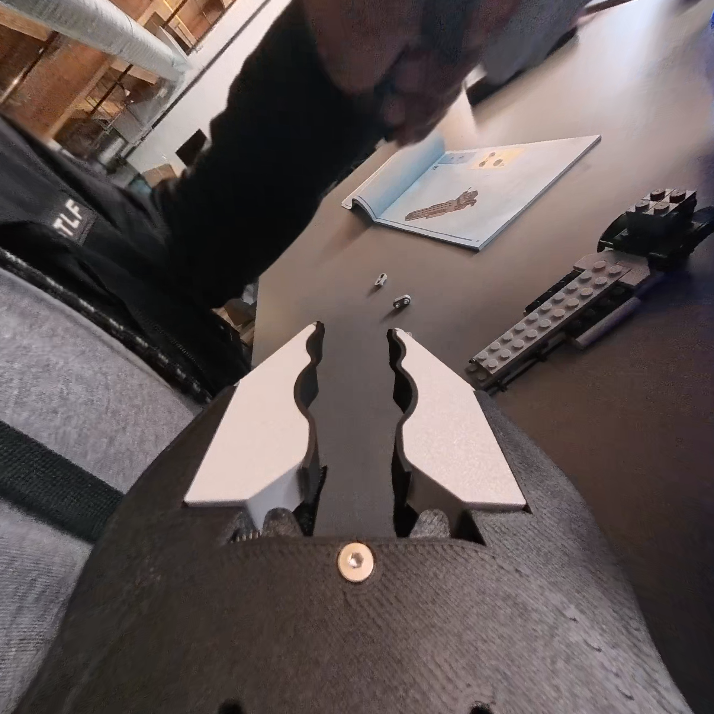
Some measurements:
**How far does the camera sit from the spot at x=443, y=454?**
approximately 7.4 cm

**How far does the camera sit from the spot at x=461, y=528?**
approximately 6.5 cm

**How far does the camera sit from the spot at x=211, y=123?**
approximately 23.4 cm

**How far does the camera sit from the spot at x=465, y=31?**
approximately 13.4 cm

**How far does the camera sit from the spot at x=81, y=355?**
approximately 16.3 cm

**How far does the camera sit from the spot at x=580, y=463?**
approximately 12.5 cm

